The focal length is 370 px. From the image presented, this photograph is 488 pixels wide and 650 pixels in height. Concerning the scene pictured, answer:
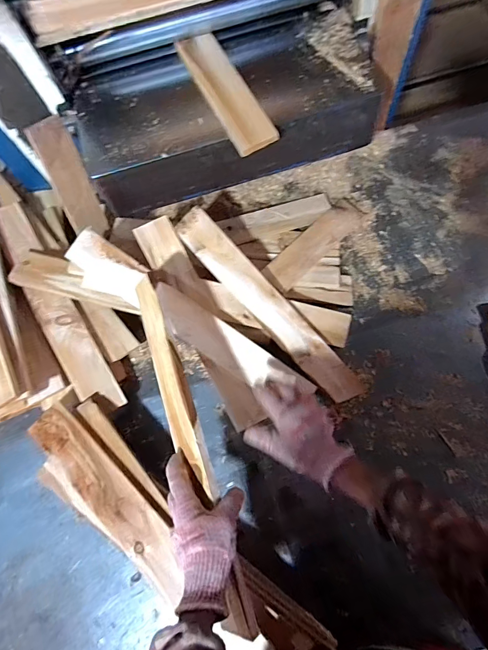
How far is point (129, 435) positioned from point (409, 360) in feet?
1.836

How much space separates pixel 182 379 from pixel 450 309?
0.549 meters

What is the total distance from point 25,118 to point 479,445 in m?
0.994

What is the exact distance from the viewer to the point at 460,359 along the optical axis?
69.1 cm

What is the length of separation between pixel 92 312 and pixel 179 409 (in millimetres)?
328

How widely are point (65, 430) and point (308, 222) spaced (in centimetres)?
63.1

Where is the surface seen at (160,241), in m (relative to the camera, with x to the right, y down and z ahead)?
(-0.155, -0.159, 0.684)

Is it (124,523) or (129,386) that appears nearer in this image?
(124,523)

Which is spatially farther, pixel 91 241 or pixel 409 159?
pixel 409 159

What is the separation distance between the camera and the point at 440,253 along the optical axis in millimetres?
769

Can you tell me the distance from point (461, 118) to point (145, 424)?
1.130 m

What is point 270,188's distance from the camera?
0.861m

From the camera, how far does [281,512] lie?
65.4 centimetres

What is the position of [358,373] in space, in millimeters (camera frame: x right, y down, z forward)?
(222, 93, 713)

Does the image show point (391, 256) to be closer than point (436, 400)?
No

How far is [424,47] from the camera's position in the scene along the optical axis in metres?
1.951

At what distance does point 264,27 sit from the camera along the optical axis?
672 millimetres

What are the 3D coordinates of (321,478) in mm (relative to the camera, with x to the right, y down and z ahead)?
(106, 206, 506)

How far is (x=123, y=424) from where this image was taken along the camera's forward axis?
2.383 feet

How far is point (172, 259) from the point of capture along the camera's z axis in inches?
26.94

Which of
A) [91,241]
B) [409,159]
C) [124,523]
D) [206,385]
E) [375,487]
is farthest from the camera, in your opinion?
[409,159]

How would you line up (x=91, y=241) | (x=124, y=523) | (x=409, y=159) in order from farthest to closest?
(x=409, y=159), (x=91, y=241), (x=124, y=523)

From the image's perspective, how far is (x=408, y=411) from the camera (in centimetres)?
68.6
